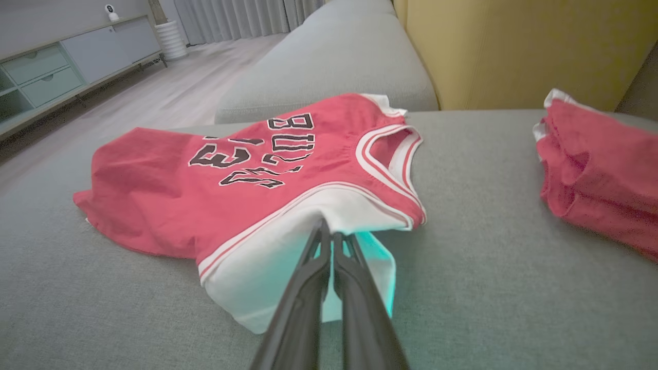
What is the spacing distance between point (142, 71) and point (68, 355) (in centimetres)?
356.8

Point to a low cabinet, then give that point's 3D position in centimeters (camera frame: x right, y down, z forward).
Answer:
(56, 67), at (-191.5, -97.2, 165.8)

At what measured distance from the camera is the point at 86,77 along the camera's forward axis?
187.8cm

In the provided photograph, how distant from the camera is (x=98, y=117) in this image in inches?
70.99

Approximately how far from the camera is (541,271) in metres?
0.180

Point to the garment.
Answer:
(288,256)

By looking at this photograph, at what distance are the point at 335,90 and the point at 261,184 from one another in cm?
41.7

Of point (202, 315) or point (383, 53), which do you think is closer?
point (202, 315)

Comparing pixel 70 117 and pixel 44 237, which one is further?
pixel 70 117

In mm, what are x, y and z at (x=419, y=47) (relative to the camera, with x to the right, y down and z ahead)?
(302, -532, 839)

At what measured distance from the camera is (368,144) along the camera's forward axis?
267 mm

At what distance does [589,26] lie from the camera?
1.198ft

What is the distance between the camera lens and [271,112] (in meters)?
0.595

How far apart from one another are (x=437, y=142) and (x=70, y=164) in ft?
1.976

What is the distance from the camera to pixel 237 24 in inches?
130.97

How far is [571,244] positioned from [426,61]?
0.704 metres

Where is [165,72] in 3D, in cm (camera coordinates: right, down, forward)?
(-167.6, -136.1, 254.2)

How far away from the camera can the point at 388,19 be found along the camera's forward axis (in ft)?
3.801

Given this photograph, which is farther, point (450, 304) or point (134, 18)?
point (134, 18)
